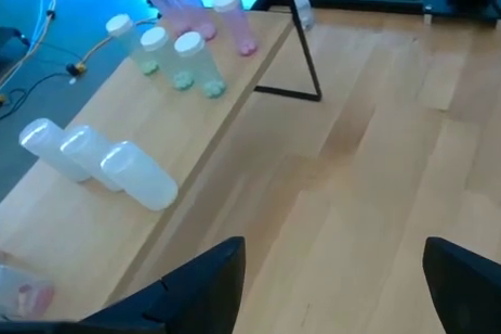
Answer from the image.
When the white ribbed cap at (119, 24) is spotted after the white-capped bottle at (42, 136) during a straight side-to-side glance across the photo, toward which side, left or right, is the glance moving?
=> right
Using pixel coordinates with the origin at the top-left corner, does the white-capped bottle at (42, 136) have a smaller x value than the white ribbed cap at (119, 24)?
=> yes
